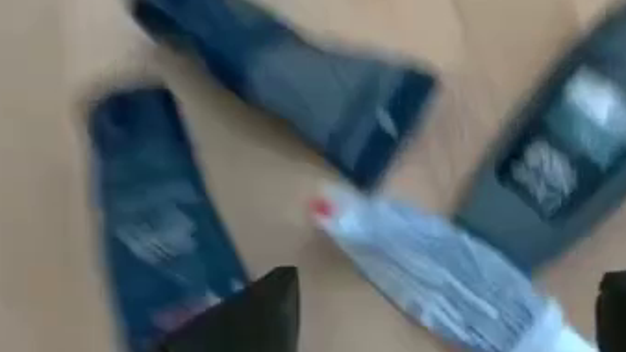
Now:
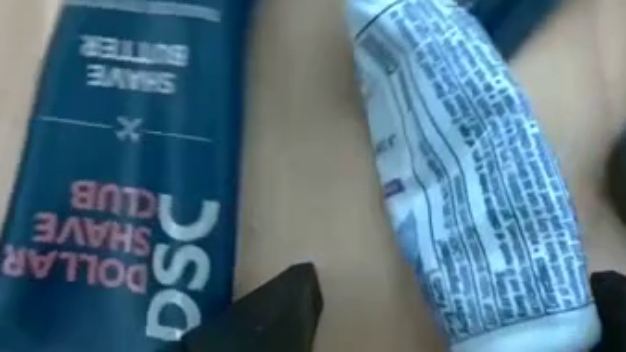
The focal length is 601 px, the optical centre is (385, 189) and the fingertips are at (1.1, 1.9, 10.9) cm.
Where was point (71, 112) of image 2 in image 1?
[137, 277]
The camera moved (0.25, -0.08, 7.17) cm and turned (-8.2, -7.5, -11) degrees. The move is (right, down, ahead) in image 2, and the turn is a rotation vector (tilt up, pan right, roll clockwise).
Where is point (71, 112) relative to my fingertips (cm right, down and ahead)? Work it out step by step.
Match in image 1: (137, 277)
Lens distortion: small
Corrected for the turn = (137, 277) rotated by (8.2, 7.5, 11) degrees = (222, 150)
Disparity in x = 222 - 71 = 151 px
Pixels from centre = 222 - 385 = -163 px
Depth = (focal length * move right - pixels from centre * move ahead) / disparity = (601 * 0.25 - (-163) * 7.17) / 151 = (150.25 - (-1168.71)) / 151 = 1318.96 / 151 = 8.7 cm
Right of the camera = (x - centre x) * depth / focal length = (71 - 385) * 8.7 / 601 = -4.5 cm
Down from the camera = (y - centre y) * depth / focal length = (112 - 189) * 8.7 / 601 = -1.1 cm
Offset = (right, down, depth) - fingertips = (-4.5, -1.1, 8.7) - (1.1, 1.9, 10.9) = (-5.6, -3.0, -2.2) cm
Between the fingers? no
